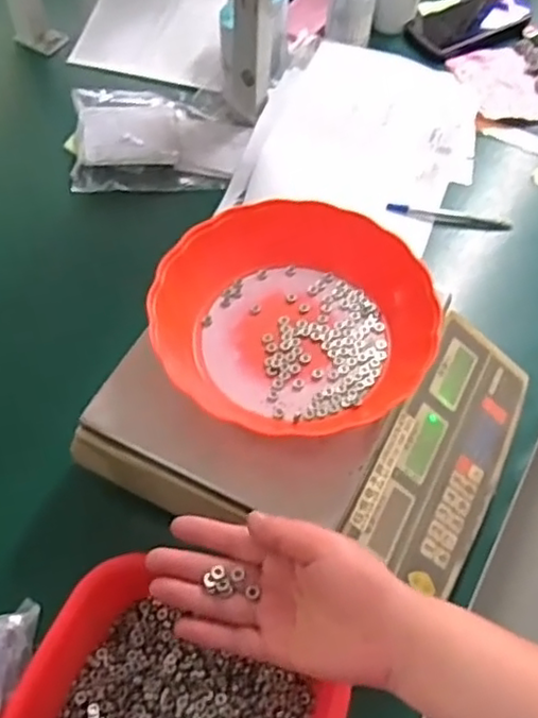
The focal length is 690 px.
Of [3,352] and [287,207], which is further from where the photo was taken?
[3,352]

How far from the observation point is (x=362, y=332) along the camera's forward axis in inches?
21.98

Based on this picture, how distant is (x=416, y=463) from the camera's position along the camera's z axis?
54.6cm

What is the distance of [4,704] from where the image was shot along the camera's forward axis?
1.469ft

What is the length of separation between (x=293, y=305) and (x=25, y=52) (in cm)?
61.5

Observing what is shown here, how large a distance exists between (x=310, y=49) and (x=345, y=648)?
0.794 m

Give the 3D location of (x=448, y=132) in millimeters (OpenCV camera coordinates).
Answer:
(212, -266, 831)

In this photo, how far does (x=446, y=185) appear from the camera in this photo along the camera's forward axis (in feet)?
2.687

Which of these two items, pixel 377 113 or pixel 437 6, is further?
pixel 437 6

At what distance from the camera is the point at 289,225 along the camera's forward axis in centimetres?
56.7

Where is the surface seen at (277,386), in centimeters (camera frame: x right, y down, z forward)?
(0.7, 2.1, 53.0)

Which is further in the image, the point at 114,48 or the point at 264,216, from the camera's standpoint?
the point at 114,48

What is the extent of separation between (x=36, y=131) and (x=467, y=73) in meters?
0.563

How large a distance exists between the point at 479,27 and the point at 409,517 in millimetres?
798

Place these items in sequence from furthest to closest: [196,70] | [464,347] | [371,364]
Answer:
[196,70] > [464,347] > [371,364]

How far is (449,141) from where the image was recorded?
83.0 cm

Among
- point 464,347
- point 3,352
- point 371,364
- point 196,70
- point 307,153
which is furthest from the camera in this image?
point 196,70

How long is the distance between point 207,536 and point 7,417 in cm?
36.8

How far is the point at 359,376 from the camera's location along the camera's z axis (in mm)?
535

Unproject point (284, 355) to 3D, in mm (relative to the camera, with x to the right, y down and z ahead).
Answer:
(13, -3, 544)

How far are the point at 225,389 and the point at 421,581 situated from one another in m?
0.209

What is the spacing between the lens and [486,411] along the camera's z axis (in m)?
0.593

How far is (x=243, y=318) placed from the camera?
22.17 inches
